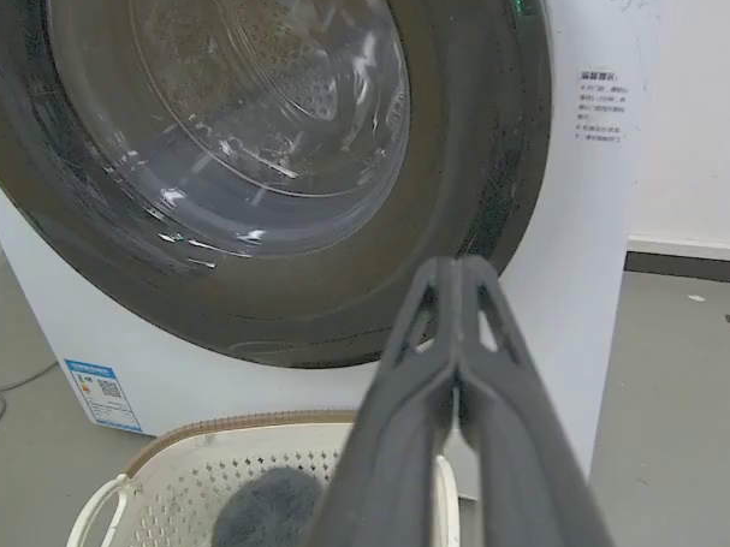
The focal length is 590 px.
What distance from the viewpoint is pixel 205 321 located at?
554mm

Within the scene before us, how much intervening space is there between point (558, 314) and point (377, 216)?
0.544 ft

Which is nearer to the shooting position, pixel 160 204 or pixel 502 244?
pixel 502 244

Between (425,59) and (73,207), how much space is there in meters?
0.350

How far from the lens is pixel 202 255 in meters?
0.541

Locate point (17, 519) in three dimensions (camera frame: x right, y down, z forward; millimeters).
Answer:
(-401, 286, 746)

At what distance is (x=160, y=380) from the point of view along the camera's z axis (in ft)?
2.294

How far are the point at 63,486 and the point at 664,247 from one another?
92.6 centimetres

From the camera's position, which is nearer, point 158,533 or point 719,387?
point 158,533

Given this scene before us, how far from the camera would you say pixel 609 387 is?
788 mm

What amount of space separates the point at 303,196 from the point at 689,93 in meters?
0.606

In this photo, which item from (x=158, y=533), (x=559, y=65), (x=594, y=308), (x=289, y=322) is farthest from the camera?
(x=158, y=533)

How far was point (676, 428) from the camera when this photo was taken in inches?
28.29

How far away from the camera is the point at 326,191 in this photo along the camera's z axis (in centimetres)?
51.6

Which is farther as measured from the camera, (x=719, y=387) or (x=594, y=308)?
(x=719, y=387)

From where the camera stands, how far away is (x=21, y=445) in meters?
0.845

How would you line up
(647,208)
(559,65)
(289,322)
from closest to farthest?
(559,65) < (289,322) < (647,208)

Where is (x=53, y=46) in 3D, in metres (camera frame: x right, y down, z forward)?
(-0.250, -0.184, 0.498)

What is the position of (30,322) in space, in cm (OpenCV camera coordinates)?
(-56.7, 8.2, 108.8)

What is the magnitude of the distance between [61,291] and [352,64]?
41.8 centimetres

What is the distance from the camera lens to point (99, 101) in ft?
1.758

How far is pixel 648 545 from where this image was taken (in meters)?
0.602

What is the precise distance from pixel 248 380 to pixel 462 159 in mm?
371
